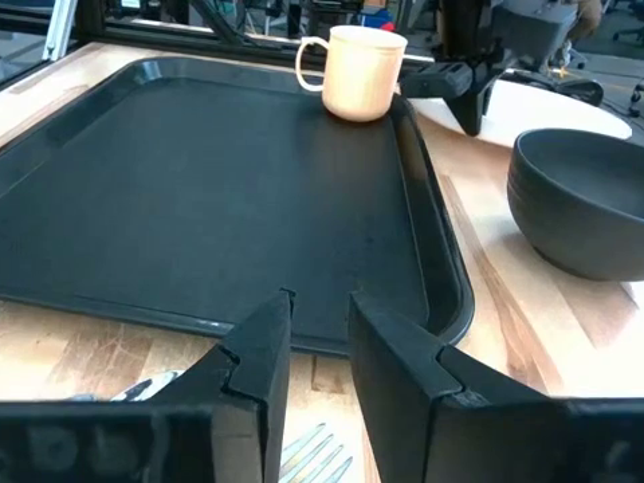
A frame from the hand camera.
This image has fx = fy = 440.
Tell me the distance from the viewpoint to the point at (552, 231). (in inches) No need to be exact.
~12 inches.
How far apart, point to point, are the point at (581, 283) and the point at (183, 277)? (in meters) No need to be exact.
~0.29 meters.
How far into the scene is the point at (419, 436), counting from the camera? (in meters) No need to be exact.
~0.07 meters.
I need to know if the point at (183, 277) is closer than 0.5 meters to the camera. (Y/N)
Y.
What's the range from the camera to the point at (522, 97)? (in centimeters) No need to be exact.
~64 centimeters.
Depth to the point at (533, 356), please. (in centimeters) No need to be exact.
~28 centimeters.
